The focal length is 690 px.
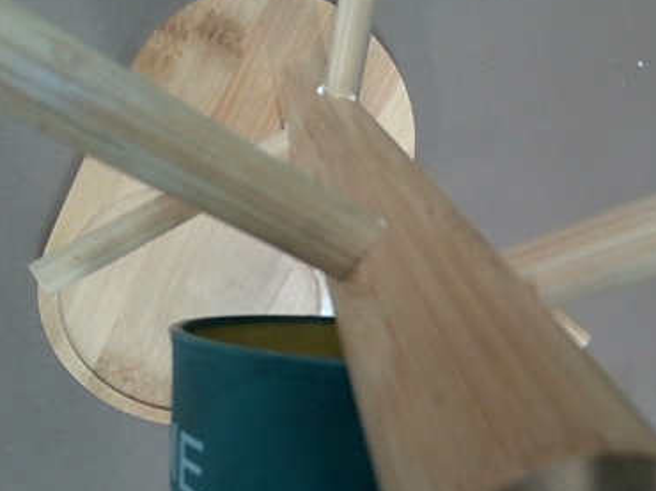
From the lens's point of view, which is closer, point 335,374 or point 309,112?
point 335,374

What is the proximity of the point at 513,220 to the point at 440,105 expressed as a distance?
0.072m

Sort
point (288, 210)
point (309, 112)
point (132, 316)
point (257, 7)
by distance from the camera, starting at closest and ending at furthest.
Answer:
point (288, 210) < point (309, 112) < point (257, 7) < point (132, 316)

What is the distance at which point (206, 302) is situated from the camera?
0.341 m

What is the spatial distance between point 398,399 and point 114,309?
0.300 m

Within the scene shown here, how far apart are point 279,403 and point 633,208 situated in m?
0.056

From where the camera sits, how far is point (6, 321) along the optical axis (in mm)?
344

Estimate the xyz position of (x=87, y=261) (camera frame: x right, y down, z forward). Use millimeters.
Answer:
(-63, 5, 190)

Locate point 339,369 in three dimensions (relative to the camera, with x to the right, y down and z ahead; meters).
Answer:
(0.002, 0.018, 0.097)

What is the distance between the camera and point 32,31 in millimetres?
68

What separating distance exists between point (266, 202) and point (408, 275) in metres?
0.019

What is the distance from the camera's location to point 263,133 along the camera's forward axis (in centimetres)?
31.6

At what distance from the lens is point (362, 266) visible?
86 mm

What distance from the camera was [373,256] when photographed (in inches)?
3.39

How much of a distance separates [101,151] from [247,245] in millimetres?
259

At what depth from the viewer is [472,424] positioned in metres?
0.049

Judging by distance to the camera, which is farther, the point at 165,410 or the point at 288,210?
the point at 165,410

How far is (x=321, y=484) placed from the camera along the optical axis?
9.7 cm

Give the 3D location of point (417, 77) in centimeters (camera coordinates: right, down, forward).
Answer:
(4.2, -7.7, 32.4)

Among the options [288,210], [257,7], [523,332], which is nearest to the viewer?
[523,332]

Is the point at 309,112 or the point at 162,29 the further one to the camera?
the point at 162,29

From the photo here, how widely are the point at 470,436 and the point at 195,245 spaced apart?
0.958 feet

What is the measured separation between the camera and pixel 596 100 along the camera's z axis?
33.6 cm
